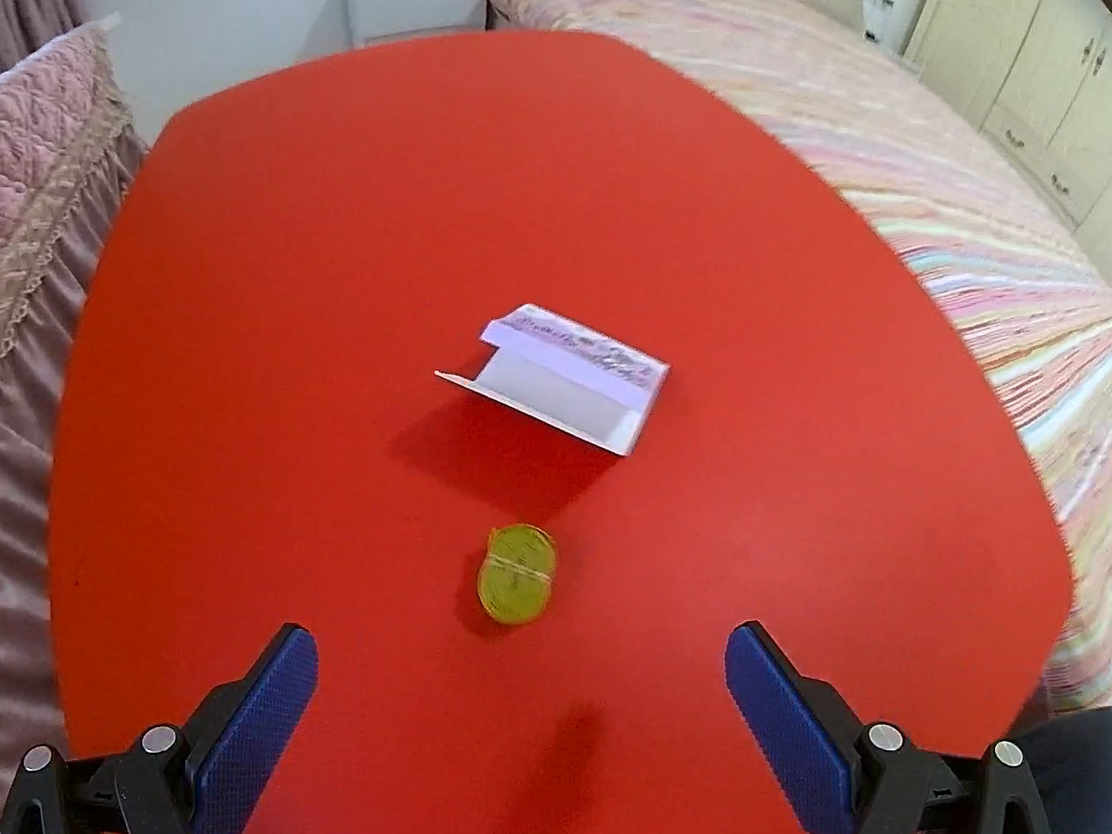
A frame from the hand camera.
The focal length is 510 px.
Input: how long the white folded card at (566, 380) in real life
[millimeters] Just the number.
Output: 65
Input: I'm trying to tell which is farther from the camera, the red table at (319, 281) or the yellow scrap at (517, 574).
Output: red table
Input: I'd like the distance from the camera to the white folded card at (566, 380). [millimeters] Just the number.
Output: 187
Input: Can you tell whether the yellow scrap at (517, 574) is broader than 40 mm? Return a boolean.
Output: False
